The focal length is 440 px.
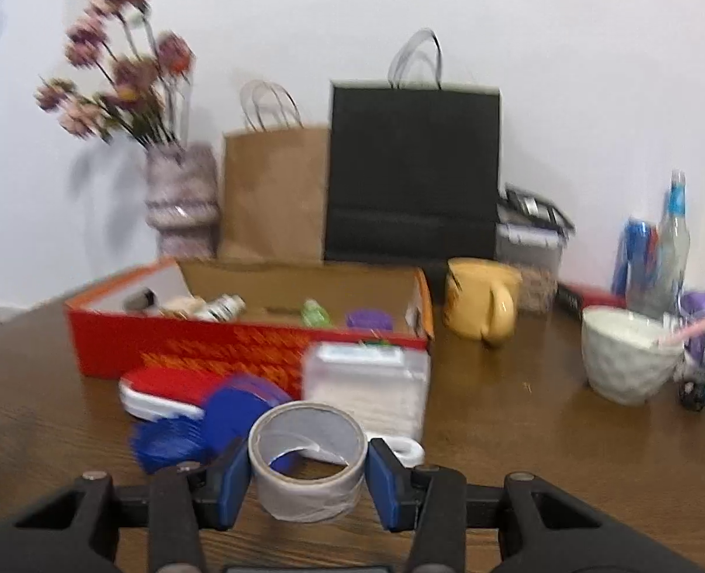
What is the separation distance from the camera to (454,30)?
63.7cm

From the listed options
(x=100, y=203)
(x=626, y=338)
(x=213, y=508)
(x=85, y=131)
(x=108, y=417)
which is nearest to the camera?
(x=213, y=508)

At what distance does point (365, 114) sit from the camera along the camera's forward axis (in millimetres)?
607

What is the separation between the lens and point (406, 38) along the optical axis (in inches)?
25.88

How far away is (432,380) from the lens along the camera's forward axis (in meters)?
0.40

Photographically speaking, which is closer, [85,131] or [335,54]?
[85,131]

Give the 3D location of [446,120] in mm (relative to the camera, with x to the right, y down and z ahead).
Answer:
(136, -238, 580)

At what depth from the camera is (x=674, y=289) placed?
0.56 m

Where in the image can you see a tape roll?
(307, 464)

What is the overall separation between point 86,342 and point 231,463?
323mm

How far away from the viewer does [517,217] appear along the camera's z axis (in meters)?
0.60

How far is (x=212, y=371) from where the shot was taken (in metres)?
0.34

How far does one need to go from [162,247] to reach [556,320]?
66.6cm

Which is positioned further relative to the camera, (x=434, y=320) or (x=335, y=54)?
(x=335, y=54)

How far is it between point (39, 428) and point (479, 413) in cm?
36.5

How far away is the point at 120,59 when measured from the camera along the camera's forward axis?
54.5 centimetres

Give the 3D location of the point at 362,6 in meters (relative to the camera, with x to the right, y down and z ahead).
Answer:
(0.031, -0.498, 0.654)

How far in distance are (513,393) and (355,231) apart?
1.159 feet
